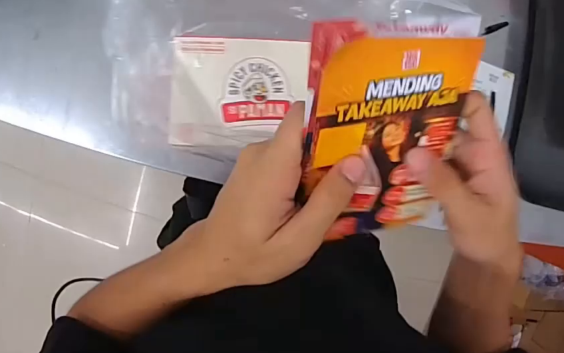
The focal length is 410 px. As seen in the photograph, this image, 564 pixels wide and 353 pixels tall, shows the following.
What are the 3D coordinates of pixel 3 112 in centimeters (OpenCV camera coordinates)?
(-39.5, -7.5, 47.4)

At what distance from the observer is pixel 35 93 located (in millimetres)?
486

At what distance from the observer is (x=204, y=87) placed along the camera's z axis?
0.39 metres

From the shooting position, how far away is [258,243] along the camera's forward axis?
230mm

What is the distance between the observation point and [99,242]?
1399mm

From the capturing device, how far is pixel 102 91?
49.5cm

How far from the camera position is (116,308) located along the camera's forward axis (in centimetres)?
30.0

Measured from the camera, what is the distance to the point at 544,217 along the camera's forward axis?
825 mm

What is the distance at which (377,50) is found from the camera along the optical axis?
195mm

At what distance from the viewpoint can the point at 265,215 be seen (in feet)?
0.74

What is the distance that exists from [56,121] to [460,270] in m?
0.51

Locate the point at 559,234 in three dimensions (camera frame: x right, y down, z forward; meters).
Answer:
(0.654, 0.164, 0.804)

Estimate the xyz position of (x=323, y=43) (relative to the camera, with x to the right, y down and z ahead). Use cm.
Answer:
(2.0, -6.2, 18.4)
